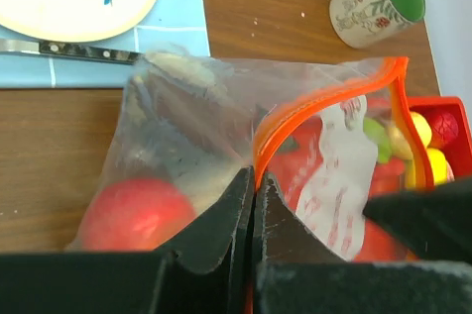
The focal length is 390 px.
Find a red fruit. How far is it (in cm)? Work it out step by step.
Location: (443, 122)
Endpoints: (440, 111), (445, 146)
Apparent size = sqrt((445 - 440)**2 + (146 - 111)**2) = 35 px
Actual size ~ 5.9 cm
Distance = focal length * actual size / apparent size = 390 * 5.9 / 35 = 65.7 cm
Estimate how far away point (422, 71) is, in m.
0.758
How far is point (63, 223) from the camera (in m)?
0.338
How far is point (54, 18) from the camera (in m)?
0.360
